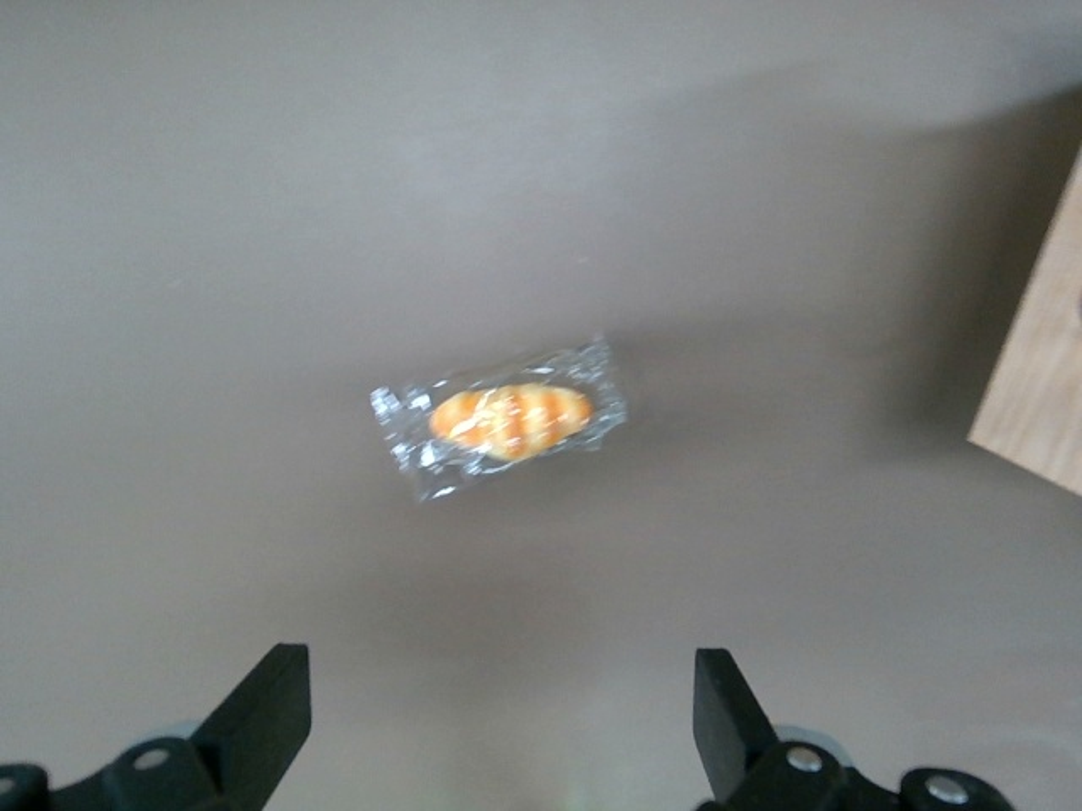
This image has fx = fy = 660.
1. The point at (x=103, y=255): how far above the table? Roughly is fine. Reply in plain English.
Its height is 0 centimeters.
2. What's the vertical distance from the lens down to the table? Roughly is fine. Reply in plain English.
The camera is at 55 centimeters.
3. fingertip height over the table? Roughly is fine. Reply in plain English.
The tips are 40 centimeters up.
